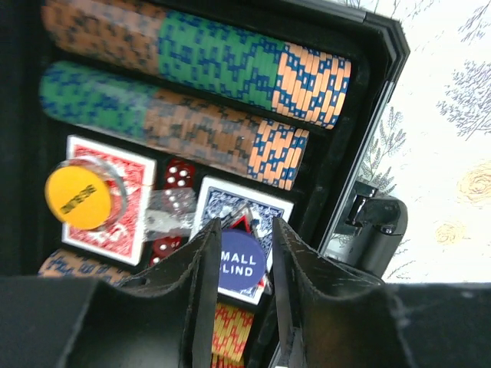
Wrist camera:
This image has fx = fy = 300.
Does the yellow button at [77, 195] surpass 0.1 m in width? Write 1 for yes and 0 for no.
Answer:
0
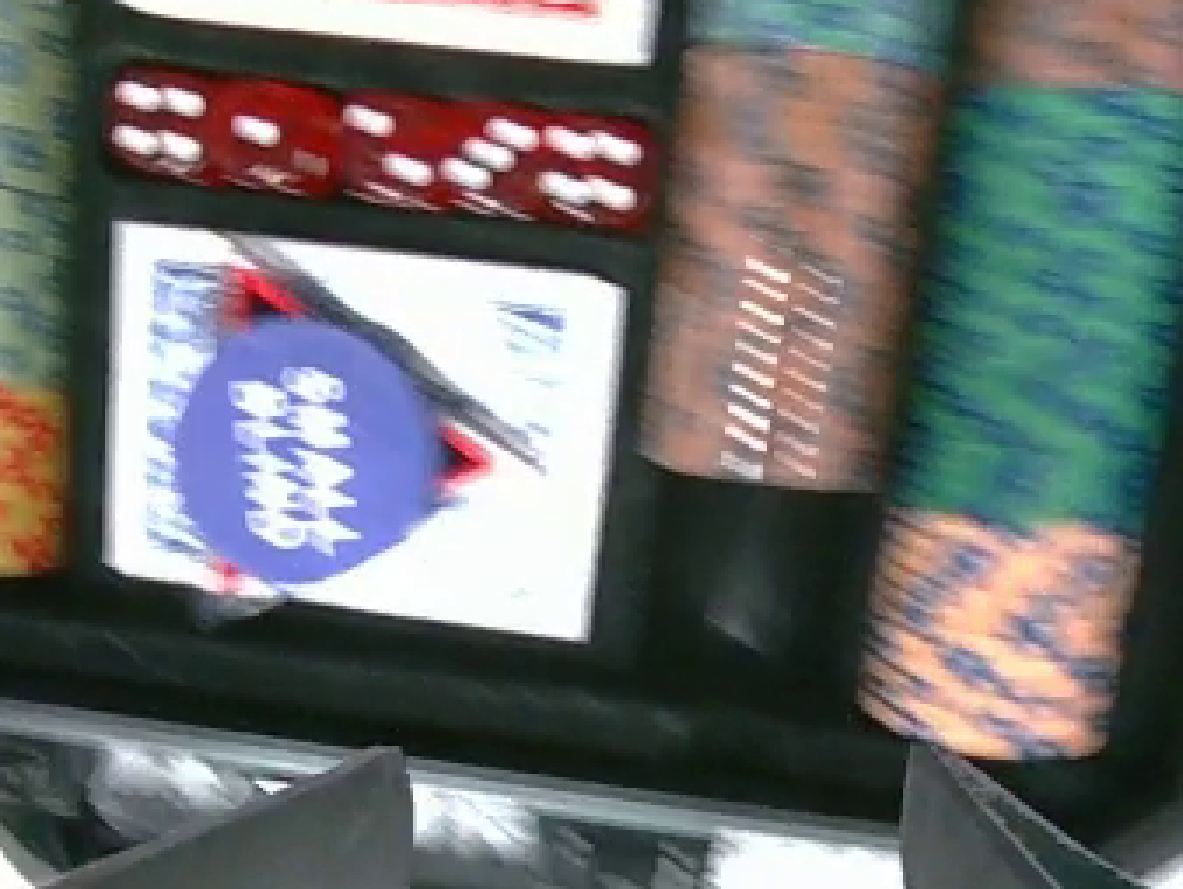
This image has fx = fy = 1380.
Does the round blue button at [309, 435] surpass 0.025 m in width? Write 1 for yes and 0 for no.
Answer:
1
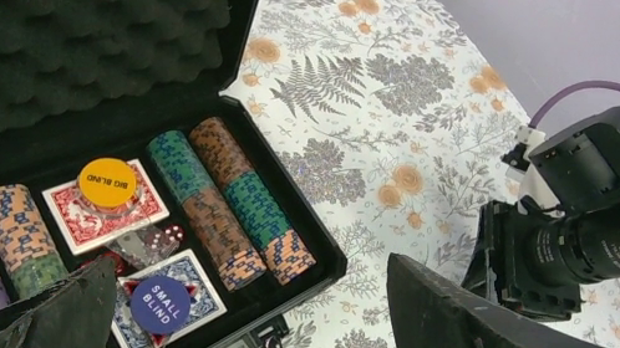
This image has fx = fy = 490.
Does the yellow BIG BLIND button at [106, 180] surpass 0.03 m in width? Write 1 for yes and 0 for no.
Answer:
1
